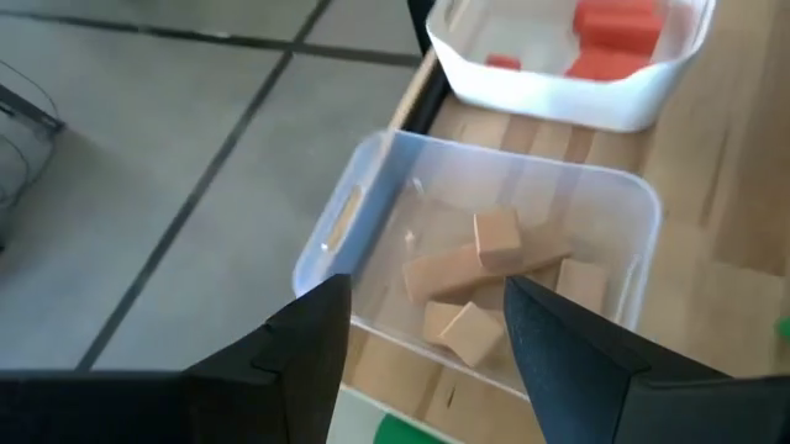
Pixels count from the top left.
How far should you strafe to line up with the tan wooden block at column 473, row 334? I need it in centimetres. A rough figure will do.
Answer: right by 4
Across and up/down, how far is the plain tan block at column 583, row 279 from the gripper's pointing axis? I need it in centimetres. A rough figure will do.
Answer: right by 11, down by 7
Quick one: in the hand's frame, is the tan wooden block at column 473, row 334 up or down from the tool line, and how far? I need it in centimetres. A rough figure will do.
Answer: down by 9
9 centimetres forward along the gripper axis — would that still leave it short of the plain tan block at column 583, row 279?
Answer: Yes.
